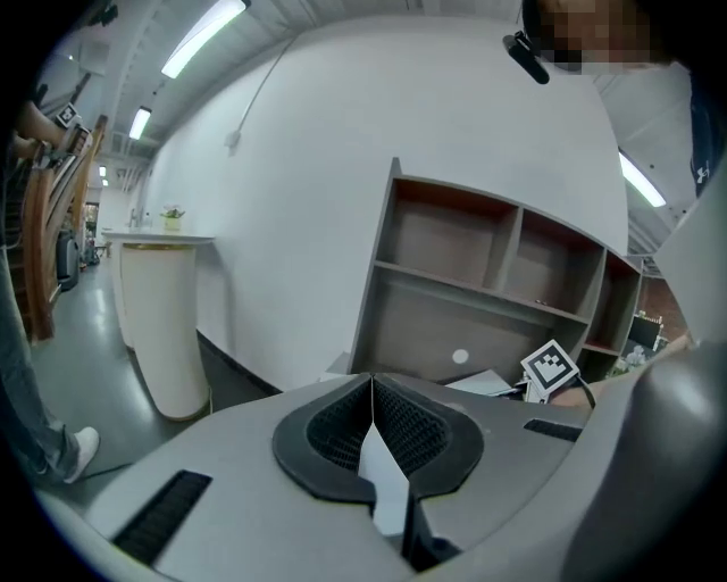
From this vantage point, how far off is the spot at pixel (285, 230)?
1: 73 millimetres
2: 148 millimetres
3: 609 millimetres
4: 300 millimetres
3
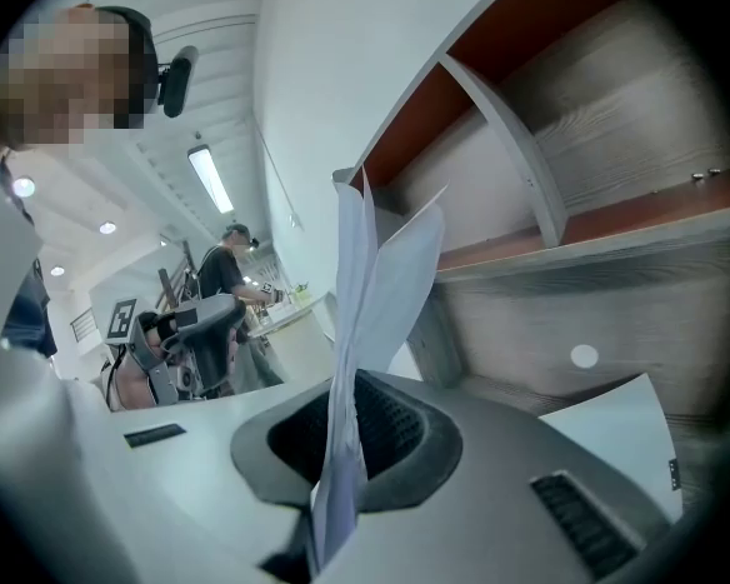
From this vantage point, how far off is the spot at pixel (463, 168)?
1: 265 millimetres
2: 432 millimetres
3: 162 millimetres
1
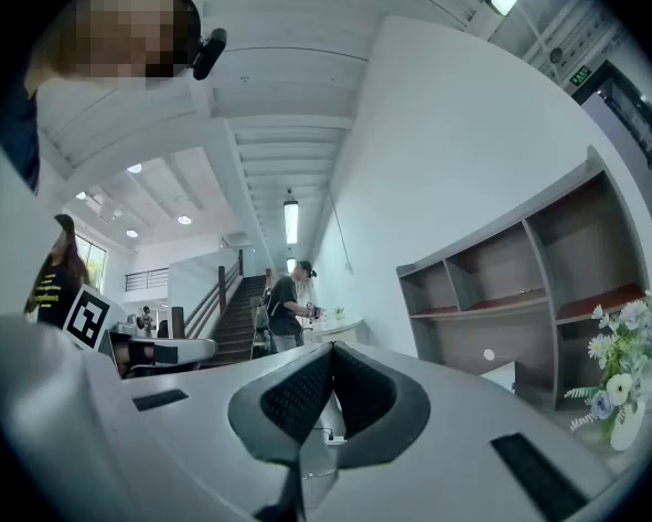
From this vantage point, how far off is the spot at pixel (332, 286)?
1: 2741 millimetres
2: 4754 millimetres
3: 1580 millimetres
1
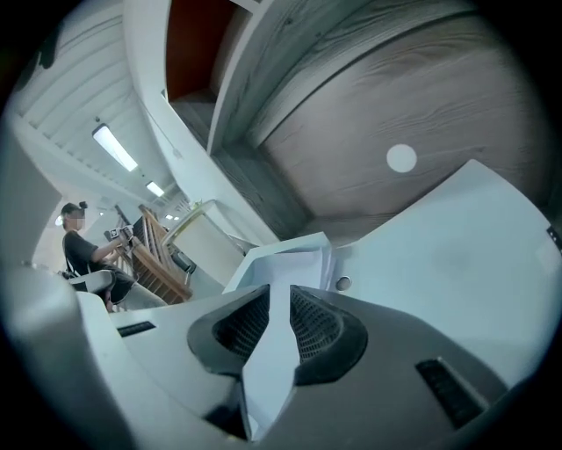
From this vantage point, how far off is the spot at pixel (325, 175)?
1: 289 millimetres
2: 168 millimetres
1
